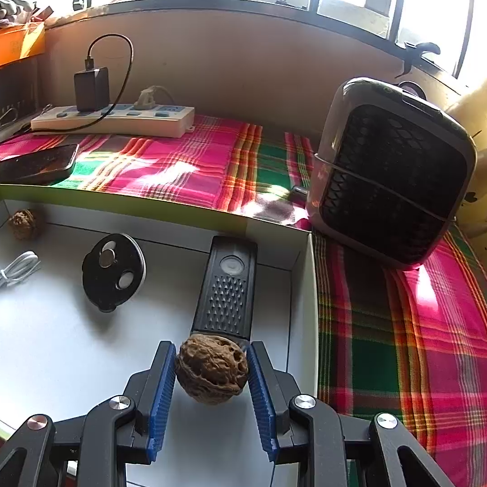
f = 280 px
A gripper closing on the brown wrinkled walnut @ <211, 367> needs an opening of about 2.9cm.
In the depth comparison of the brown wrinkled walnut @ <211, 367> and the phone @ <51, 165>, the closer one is the brown wrinkled walnut.
